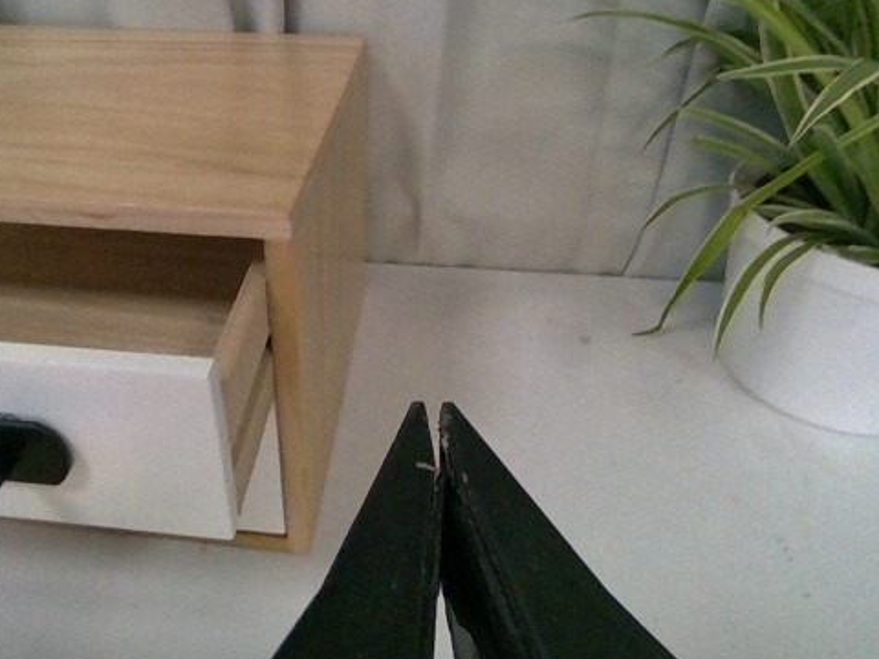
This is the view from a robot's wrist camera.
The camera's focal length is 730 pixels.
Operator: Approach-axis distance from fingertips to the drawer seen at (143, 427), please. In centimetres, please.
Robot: 9.8 cm
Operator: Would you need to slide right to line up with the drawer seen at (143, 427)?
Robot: No
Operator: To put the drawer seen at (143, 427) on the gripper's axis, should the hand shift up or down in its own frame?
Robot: Down
